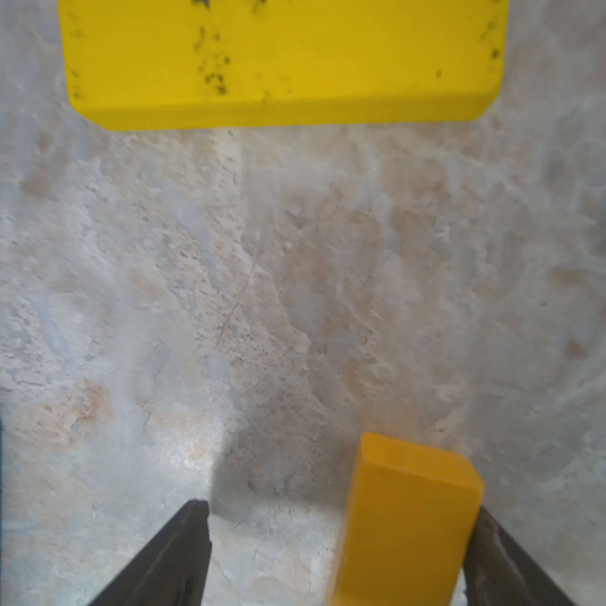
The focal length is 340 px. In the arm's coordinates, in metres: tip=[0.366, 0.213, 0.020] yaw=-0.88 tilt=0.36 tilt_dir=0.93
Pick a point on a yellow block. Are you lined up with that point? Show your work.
Yellow block: at (169, 64)
Spot straight below the gripper: (332, 504)
Offset right in the image ≈ -0.035 m
Offset up in the image ≈ 0.103 m
Image right, in the arm's axes = (cos(yaw), sin(yaw)) = (cos(-0.88), sin(-0.88)) = (0.637, -0.771)
Image up, in the arm's axes = (-sin(yaw), cos(yaw)) = (0.771, 0.637)
Move = offset right · image right + offset up · image up = -0.035 · (0.637, -0.771) + 0.103 · (0.771, 0.637) = (0.057, 0.093) m
Target = tip + move = (0.366, 0.213) + (0.057, 0.093) = (0.423, 0.306) m
Distance to move = √(0.057² + 0.093²) = 0.109 m
Lined up (within 0.02 m)? 0.109 ≥ 0.02, so no
